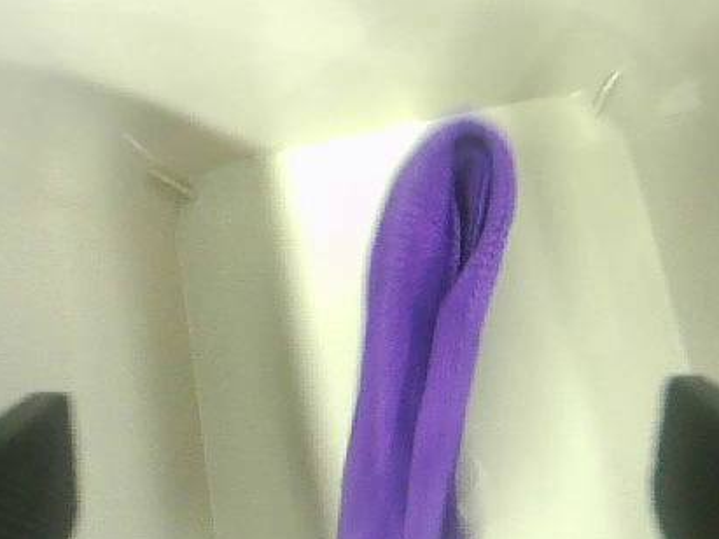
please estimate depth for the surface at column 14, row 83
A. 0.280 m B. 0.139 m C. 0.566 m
A. 0.280 m
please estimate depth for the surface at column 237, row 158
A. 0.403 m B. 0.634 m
A. 0.403 m
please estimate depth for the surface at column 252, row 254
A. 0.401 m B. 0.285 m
A. 0.401 m
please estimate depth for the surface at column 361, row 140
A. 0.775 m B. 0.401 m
B. 0.401 m
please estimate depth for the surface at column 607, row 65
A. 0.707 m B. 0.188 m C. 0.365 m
C. 0.365 m
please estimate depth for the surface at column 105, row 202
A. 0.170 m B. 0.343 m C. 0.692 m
B. 0.343 m
